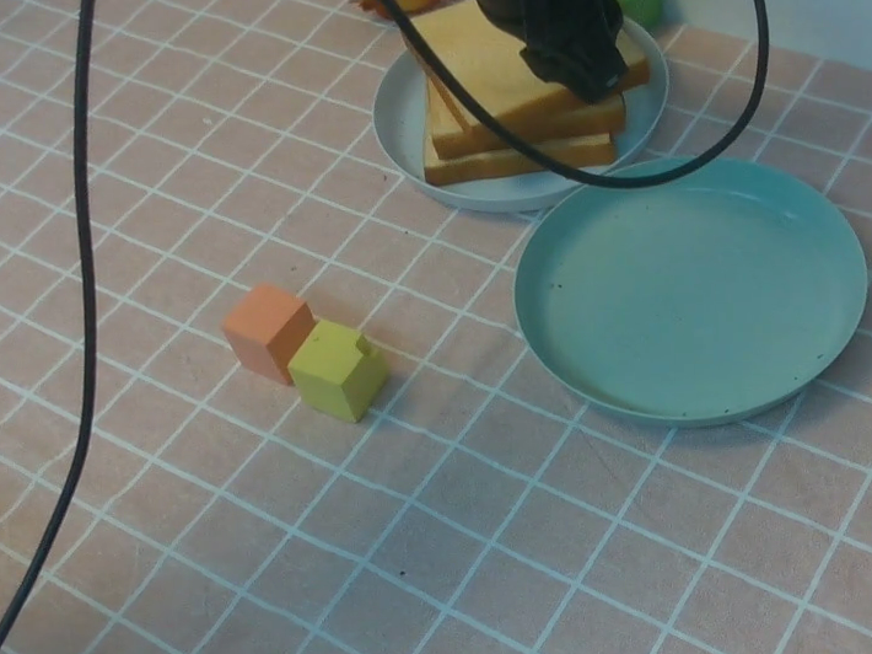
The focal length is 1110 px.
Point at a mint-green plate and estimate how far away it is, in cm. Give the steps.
Location: (690, 280)
Opposite edges: (523, 334), (864, 259)
Apparent size = √((864 − 523)² + (334 − 259)²) = 349 px
True size ≈ 18.9 cm
Distance = focal length × true size / apparent size = 1110 × 18.9 / 349 = 60.1 cm
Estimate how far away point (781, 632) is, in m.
0.507
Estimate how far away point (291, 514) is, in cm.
58.0
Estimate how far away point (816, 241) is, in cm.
63.3
